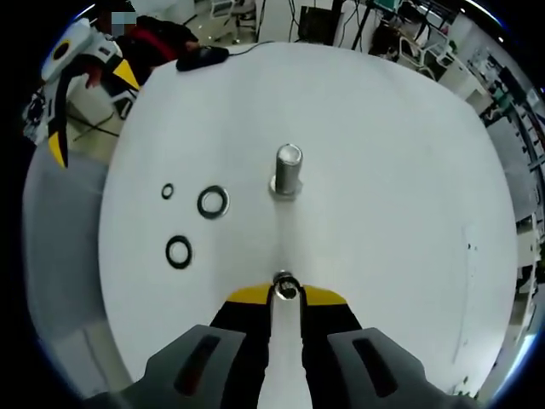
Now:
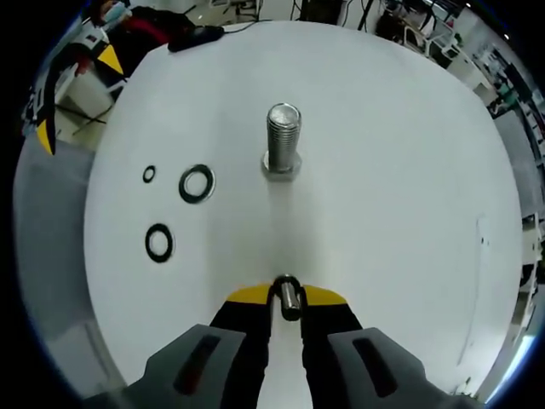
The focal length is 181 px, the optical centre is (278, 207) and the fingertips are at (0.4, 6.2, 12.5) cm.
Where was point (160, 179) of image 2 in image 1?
[178, 197]
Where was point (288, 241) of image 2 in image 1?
[290, 249]
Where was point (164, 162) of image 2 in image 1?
[180, 180]
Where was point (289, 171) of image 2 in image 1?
[292, 193]
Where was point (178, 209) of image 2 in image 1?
[197, 223]
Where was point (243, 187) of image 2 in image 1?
[253, 205]
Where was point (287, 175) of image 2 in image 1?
[290, 196]
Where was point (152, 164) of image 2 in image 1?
[169, 182]
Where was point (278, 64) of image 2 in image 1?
[282, 88]
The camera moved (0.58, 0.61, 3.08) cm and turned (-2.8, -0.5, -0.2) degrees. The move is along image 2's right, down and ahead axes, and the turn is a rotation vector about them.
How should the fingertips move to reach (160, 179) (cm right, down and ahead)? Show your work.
Same point in image 1: (178, 197)
Lens distortion: too large to triangulate
Depth: about 14.5 cm
Right of the camera: about -11.3 cm
Down from the camera: about -2.7 cm
Offset = (right, down, depth) - fingertips = (-11.3, -2.7, 14.5) - (0.4, 6.2, 12.5) = (-11.7, -8.9, 2.0) cm
Would the fingertips close on that exact spot? no
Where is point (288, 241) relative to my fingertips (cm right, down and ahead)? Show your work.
Same point in image 1: (290, 249)
Lens distortion: small
Corrected for the turn = (290, 249) rotated by (2.8, 0.5, 0.2) degrees = (291, 240)
Parallax in x = 291 - 288 = 3 px, too small to triangulate
Depth: about 13.7 cm
Right of the camera = (x - centre x) * depth / focal length = (288 - 278) * 13.7 / 181 = 0.8 cm
Down from the camera = (y - centre y) * depth / focal length = (241 - 207) * 13.7 / 181 = 2.6 cm
Offset = (right, down, depth) - fingertips = (0.8, 2.6, 13.7) - (0.4, 6.2, 12.5) = (0.4, -3.6, 1.2) cm
Would the fingertips close on that exact spot? no
